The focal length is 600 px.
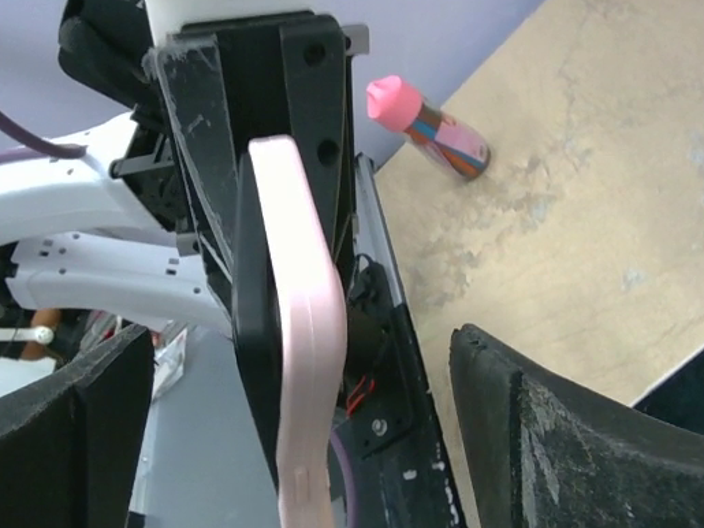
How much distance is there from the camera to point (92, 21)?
0.854 feet

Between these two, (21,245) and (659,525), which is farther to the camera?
(21,245)

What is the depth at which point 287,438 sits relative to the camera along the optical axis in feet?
0.441

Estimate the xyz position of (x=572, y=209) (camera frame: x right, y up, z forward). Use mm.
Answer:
(168, 41, 471)

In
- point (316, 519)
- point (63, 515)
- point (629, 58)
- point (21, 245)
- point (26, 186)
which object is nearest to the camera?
point (63, 515)

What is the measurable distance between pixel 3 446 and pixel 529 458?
3.10 inches

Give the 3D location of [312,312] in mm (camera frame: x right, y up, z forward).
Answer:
(-8, -10, 119)

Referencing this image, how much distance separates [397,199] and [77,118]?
0.378 m

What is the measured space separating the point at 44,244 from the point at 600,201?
1.418 ft

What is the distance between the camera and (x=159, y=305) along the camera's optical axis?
478 mm

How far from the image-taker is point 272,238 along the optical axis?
0.423 feet

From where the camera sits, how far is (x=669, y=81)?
0.453m

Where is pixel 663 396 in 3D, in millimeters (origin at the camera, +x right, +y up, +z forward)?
(175, -75, 346)

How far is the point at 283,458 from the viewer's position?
0.139 m

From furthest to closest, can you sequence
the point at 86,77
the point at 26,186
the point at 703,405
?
the point at 26,186 → the point at 703,405 → the point at 86,77

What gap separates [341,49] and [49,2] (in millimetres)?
520

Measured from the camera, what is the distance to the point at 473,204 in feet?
1.845

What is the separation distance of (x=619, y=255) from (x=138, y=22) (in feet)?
1.105

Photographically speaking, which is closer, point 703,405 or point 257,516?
point 703,405

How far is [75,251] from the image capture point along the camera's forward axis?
464 millimetres

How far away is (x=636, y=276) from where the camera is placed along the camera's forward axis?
0.403m

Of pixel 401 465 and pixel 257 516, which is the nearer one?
pixel 401 465

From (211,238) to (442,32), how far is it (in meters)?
0.511
